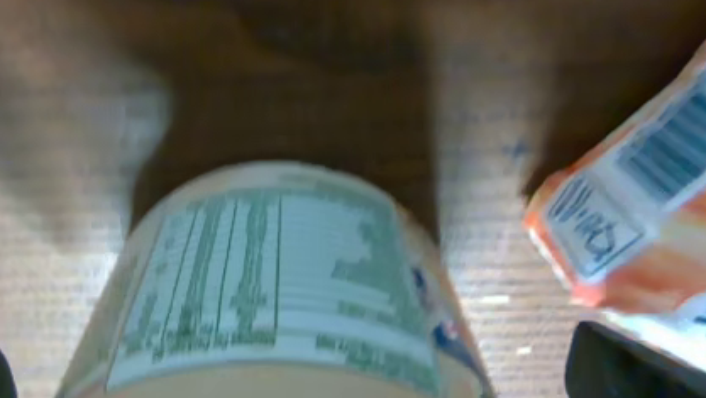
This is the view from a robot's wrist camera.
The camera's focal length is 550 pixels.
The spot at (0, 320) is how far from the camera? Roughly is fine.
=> Approximately 12 centimetres.
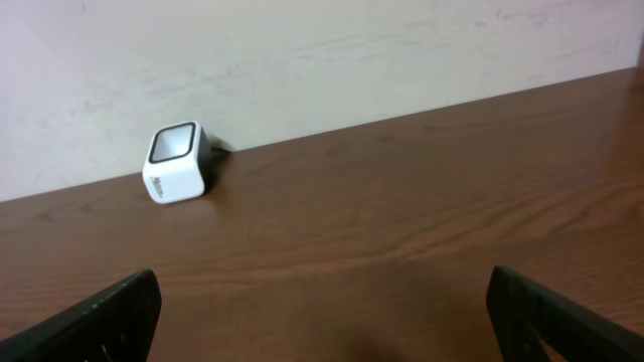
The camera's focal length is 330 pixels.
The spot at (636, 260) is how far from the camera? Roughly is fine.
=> Approximately 26 centimetres.
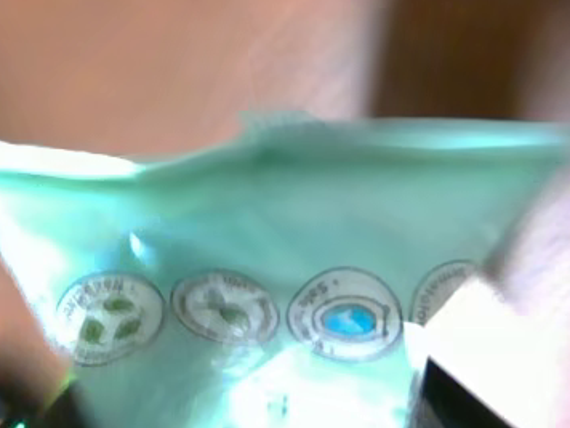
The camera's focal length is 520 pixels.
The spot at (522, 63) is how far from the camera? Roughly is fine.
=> Approximately 12 centimetres.
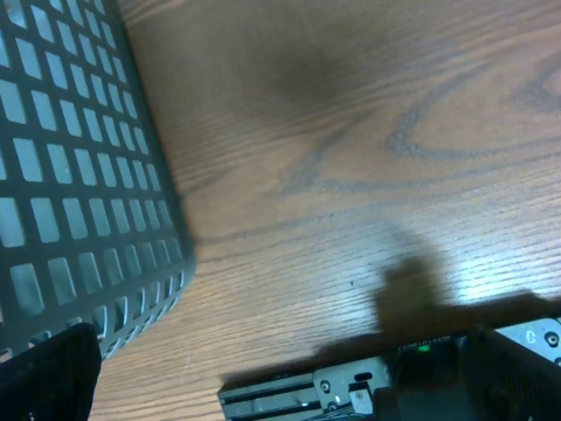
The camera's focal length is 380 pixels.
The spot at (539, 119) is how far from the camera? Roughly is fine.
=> Approximately 31 centimetres.
